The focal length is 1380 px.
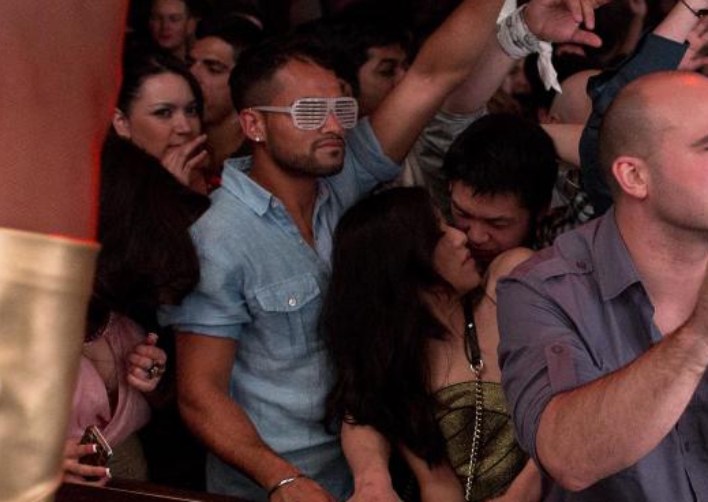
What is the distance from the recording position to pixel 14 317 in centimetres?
98

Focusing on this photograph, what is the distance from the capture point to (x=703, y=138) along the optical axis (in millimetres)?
2126

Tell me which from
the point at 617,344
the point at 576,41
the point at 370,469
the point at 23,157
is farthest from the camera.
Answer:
the point at 576,41

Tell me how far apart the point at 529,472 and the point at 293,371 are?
56cm

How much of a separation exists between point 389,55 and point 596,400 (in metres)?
2.36

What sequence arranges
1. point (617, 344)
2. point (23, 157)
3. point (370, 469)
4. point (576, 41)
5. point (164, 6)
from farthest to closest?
point (164, 6) → point (576, 41) → point (370, 469) → point (617, 344) → point (23, 157)

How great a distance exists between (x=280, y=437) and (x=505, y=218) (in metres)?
0.70

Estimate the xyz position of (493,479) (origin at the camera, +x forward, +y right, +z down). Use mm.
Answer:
(2505, 256, 420)

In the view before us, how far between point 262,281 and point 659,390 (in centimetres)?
114

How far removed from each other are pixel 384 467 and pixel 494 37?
1173 millimetres

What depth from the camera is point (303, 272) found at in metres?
2.73

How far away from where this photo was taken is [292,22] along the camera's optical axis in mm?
9782

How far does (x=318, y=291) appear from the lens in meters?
2.71

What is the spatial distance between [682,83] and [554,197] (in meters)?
1.29

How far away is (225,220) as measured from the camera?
271 centimetres

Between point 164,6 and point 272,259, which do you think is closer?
point 272,259

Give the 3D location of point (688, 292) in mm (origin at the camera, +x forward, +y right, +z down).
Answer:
(2148, 528, 65)

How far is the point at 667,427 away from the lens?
68.1 inches

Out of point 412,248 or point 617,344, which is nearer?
point 617,344

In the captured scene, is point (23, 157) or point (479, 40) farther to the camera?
point (479, 40)

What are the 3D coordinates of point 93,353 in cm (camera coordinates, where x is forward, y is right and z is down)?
(255, -48, 19)

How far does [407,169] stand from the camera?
3455 millimetres

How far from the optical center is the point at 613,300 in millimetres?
2119
